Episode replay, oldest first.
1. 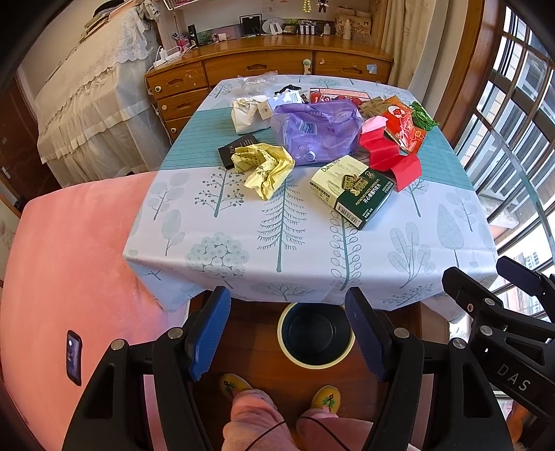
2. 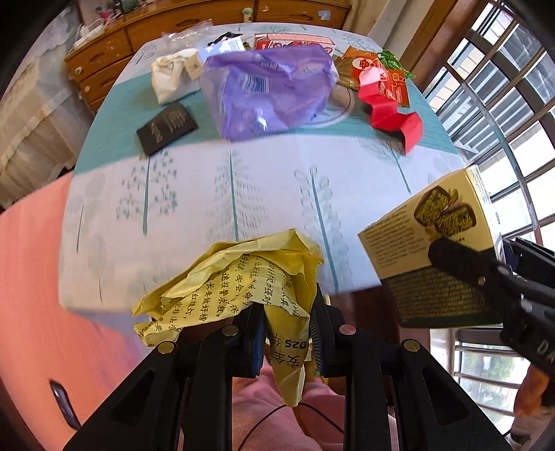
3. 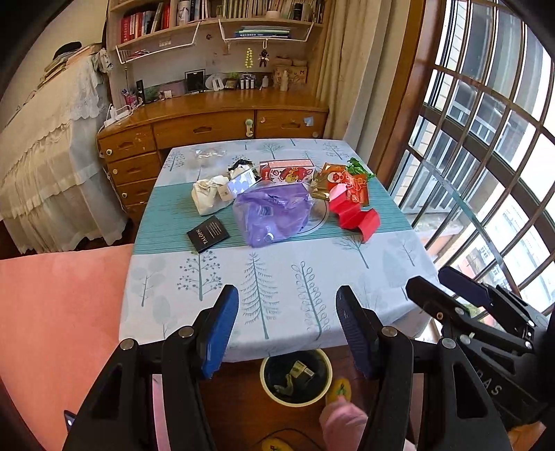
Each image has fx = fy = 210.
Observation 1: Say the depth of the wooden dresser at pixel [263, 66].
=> 69.2 cm
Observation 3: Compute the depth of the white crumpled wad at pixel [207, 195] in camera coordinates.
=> 43.1 cm
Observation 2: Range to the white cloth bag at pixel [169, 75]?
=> 17.9 cm
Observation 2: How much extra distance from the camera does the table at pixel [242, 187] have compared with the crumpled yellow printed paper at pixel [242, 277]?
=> 9.3 cm
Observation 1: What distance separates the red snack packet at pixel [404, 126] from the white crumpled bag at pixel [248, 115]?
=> 30.8 cm
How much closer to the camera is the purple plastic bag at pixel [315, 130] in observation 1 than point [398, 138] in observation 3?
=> 43.8 cm
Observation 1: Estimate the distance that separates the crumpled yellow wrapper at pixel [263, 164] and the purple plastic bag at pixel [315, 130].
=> 10.6 cm
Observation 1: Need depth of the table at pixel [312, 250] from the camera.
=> 24.7 cm
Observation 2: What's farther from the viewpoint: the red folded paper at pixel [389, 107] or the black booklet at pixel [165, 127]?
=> The red folded paper
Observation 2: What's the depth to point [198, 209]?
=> 18.4 cm
